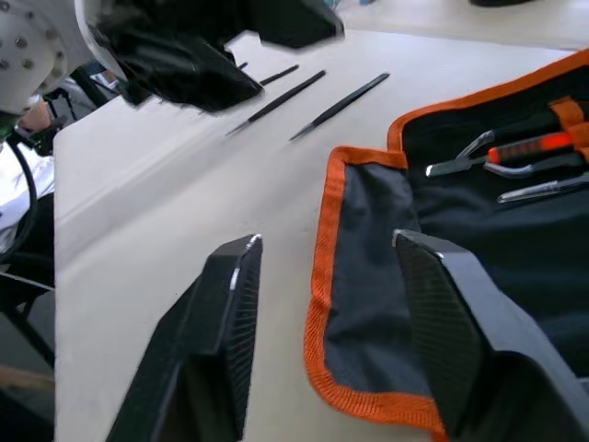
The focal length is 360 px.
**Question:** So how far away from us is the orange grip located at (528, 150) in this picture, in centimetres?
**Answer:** 18.4 centimetres.

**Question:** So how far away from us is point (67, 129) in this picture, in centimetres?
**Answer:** 59.9 centimetres.

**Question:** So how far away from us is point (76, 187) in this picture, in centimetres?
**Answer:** 41.1 centimetres.

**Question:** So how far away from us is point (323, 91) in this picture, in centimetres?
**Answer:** 33.4 centimetres.

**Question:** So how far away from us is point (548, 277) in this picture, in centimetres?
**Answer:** 14.0 centimetres.

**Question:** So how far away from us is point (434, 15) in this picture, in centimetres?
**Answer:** 34.8 centimetres.

